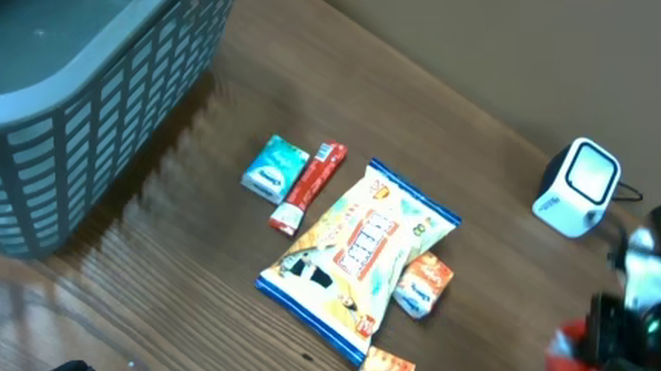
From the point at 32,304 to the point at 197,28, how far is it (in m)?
0.287

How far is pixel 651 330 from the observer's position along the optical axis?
385 mm

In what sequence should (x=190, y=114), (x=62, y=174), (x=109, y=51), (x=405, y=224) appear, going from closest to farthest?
(x=109, y=51) < (x=62, y=174) < (x=405, y=224) < (x=190, y=114)

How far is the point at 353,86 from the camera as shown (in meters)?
0.744

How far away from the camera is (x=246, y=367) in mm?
480

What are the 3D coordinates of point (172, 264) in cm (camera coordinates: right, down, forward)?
(-16.0, 8.1, 50.9)

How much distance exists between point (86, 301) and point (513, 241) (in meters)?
0.535

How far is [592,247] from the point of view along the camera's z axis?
0.743m

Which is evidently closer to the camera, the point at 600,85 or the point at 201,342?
the point at 201,342

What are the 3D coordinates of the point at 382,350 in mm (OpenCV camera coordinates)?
(57, 181, 536)

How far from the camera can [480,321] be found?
0.600 metres

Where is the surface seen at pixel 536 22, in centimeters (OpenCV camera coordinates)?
(29.2, -23.1, 70.5)

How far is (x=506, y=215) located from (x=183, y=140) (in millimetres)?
456

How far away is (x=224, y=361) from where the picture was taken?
1.561ft

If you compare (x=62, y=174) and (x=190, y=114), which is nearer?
(x=62, y=174)

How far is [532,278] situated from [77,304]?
0.553 metres

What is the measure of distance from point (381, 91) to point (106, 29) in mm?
525

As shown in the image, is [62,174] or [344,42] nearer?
[62,174]

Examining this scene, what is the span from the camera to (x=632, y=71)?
0.688 m

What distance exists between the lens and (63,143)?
315 mm

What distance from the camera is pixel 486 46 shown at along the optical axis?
2.505 ft

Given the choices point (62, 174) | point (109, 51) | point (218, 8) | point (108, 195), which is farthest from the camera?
point (108, 195)

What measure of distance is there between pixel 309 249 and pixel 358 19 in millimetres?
451
